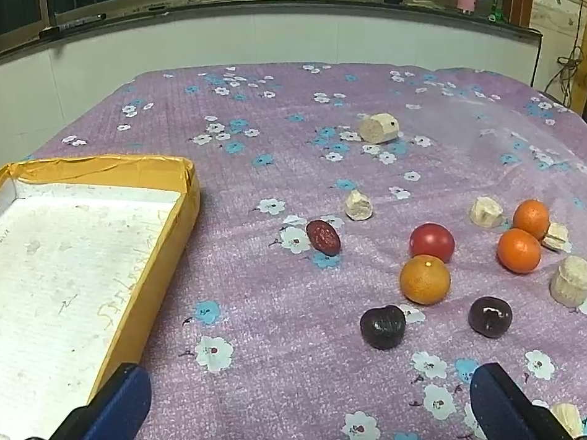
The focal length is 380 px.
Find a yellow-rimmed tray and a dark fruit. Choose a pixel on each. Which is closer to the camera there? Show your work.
Yellow-rimmed tray: at (38, 286), depth ~ 22.6 cm
Dark fruit: at (382, 326), depth ~ 19.9 cm
Compare the depths: 19.9 < 22.6
Closer to the camera: dark fruit
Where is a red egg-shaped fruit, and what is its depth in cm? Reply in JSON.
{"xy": [430, 239], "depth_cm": 24.8}
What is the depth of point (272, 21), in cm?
114.0
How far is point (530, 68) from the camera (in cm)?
119.6
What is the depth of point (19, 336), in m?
0.19
